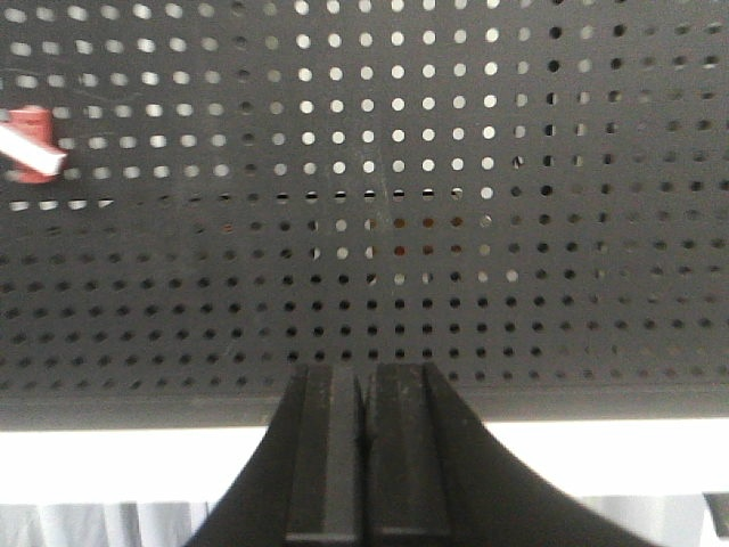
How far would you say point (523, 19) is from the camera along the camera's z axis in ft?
0.934

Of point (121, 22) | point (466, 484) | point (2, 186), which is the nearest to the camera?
point (466, 484)

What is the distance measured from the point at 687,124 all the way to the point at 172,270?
0.955ft

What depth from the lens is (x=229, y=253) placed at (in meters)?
0.320

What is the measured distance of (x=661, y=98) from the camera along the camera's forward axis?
29.5 cm

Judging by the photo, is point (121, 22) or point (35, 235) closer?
point (121, 22)

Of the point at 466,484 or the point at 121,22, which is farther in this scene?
the point at 121,22

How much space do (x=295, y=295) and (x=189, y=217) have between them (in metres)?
0.074

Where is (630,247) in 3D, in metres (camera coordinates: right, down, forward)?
(0.150, -0.004, 0.318)

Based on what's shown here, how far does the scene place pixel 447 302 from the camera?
0.326 m

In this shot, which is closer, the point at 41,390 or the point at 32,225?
the point at 32,225

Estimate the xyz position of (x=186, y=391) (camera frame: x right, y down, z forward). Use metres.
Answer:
(-0.108, 0.083, 0.343)

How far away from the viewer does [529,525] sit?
63 mm

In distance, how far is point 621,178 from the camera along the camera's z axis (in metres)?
0.305

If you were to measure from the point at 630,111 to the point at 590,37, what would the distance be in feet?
0.144

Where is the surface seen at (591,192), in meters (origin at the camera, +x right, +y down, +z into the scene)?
(0.124, -0.034, 0.307)

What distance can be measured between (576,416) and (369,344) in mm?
135

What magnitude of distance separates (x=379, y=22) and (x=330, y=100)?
0.046 meters

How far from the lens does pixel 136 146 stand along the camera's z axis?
0.994ft

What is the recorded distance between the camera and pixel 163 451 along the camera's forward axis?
33.7cm

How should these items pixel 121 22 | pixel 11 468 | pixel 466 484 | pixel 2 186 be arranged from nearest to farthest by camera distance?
pixel 466 484
pixel 121 22
pixel 2 186
pixel 11 468

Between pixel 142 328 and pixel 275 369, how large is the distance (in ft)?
0.265

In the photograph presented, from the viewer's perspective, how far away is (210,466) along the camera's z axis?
0.336 meters
